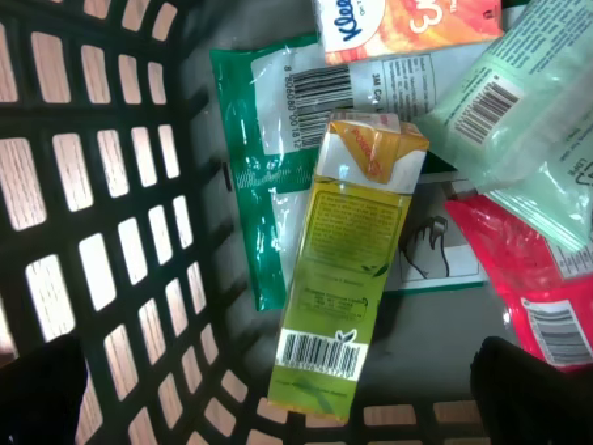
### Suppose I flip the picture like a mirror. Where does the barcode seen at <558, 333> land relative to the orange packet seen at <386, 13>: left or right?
Left

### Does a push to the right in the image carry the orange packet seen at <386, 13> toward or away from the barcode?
Toward

